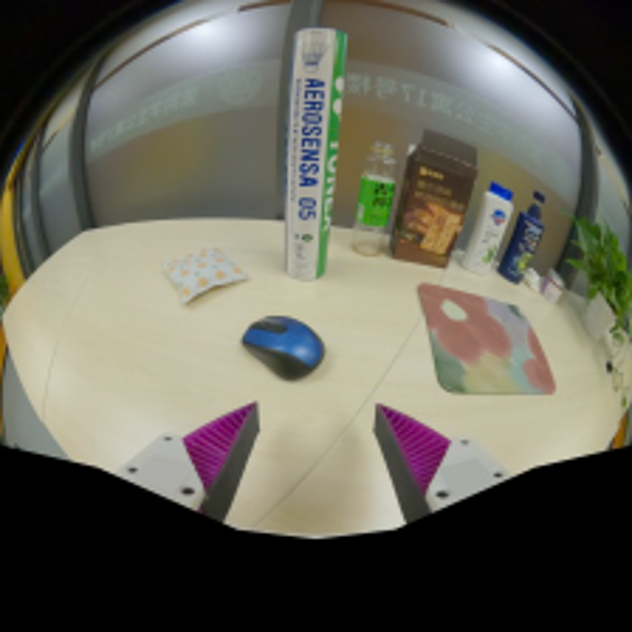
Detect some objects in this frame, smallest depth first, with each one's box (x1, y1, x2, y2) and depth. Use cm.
blue computer mouse: [243, 316, 324, 381], 24.0 cm
floral mouse pad: [418, 282, 556, 395], 29.2 cm
brown cardboard box: [389, 130, 477, 268], 31.5 cm
small white packet: [161, 248, 248, 305], 32.8 cm
clear plastic bottle: [353, 141, 395, 257], 33.4 cm
white bottle: [463, 181, 514, 274], 41.0 cm

